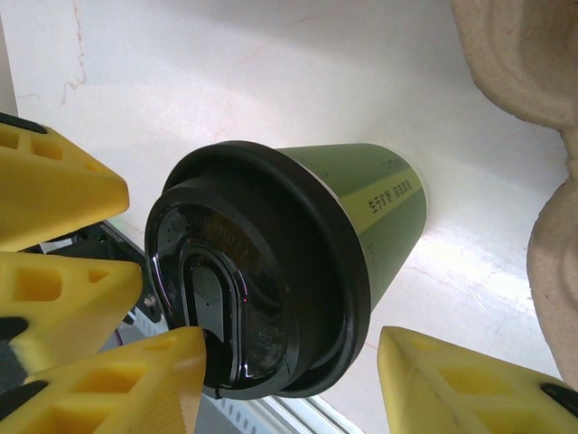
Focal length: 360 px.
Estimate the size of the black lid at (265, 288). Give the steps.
True size ≈ 8.1 cm
Edges: (212, 146), (305, 395)
Size in pixels = √((305 - 212)² + (395 - 146)²) = 266 px
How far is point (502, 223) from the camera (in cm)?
16.4
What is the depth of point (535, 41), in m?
0.103
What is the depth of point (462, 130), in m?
0.163
